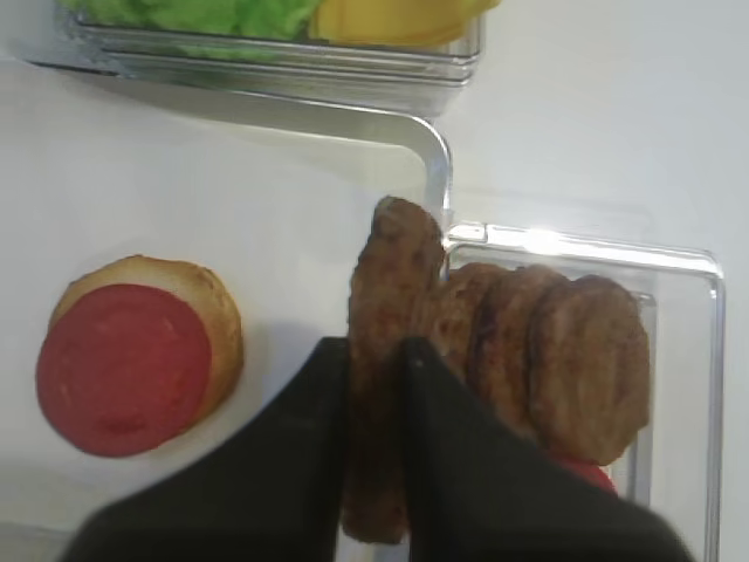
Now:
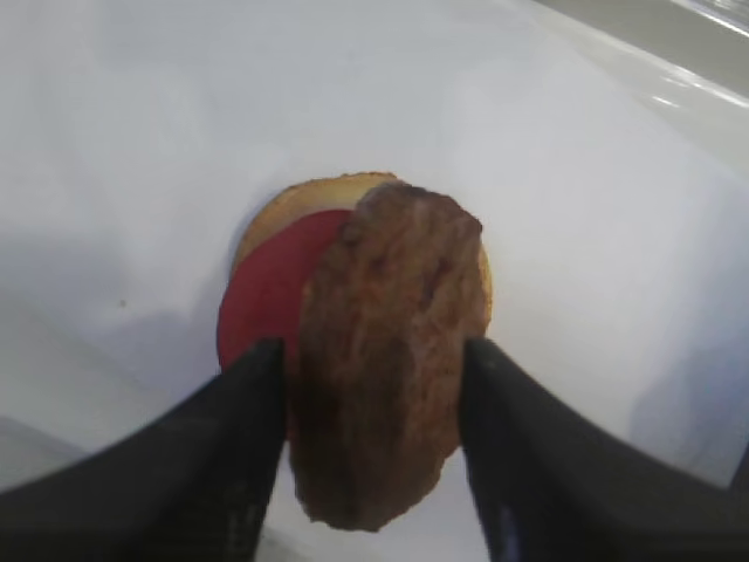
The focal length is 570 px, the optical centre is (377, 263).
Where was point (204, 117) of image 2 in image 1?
[11, 254]
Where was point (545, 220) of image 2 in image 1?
[268, 256]
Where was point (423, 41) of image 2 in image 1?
[151, 164]
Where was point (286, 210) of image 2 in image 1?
[69, 298]
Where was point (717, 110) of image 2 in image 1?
[361, 154]
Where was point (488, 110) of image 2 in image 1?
[208, 195]
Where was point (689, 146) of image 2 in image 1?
[349, 182]
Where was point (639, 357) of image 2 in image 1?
hidden
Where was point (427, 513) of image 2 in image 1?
hidden
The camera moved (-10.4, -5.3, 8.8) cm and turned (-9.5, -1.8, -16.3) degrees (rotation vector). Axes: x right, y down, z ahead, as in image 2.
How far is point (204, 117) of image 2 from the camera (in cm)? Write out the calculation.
In image 1: (11, 254)
Lens distortion: small
With the camera's turn undone = (11, 254) rotated by (9.5, 1.8, 16.3) degrees = (55, 59)
Shift in x = 55 − 204 = -149 px
Pixels from centre = 55 − 377 = -322 px
Depth = (focal length × move right − pixels from centre × move ahead) ÷ shift = (570 × (-10.4) − (-322) × 8.8) ÷ (-149) = (-5928 − (-2833.6)) ÷ (-149) = -3094.4 ÷ (-149) = 20.8 cm
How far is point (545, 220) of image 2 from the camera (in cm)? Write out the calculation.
In image 1: (268, 256)
Lens distortion: small
With the camera's turn undone = (268, 256) rotated by (9.5, 1.8, 16.3) degrees = (304, 133)
Shift in x = 304 − 545 = -241 px
Pixels from centre = 304 − 377 = -73 px
Depth = (focal length × move right − pixels from centre × move ahead) ÷ shift = (570 × (-10.4) − (-73) × 8.8) ÷ (-241) = (-5928 − (-642.4)) ÷ (-241) = -5285.6 ÷ (-241) = 21.9 cm
